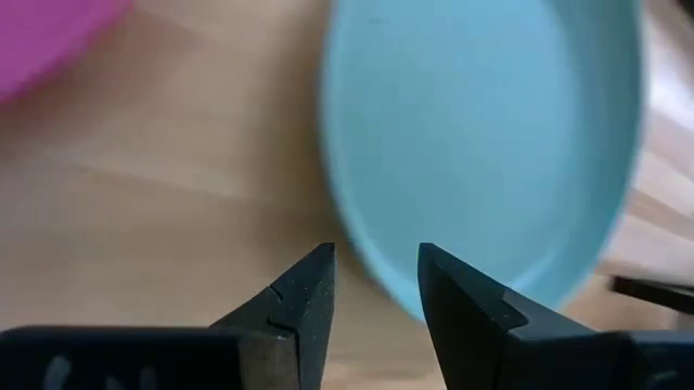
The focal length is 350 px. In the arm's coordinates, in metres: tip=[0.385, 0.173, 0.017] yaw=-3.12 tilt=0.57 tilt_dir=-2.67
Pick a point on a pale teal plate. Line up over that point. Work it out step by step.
Pale teal plate: at (483, 141)
Where the gripper would land: (358, 249)
Offset right in the image: about 0.068 m
Offset up in the image: about 0.040 m
Image right, in the arm's axes = (cos(yaw), sin(yaw)) = (cos(-3.12), sin(-3.12)) = (-1.000, -0.022)
Image up, in the arm's axes = (-sin(yaw), cos(yaw)) = (0.022, -1.000)
Move = offset right * image right + offset up * image up = 0.068 * (-1.000, -0.022) + 0.040 * (0.022, -1.000) = (-0.067, -0.041) m
Goal = tip + move = (0.385, 0.173) + (-0.067, -0.041) = (0.318, 0.132) m
Distance to move = sqrt((-0.067)^2 + (-0.041)^2) = 0.079 m
Lined up before moving (within 0.02 m)? 0.079 >= 0.02, so no
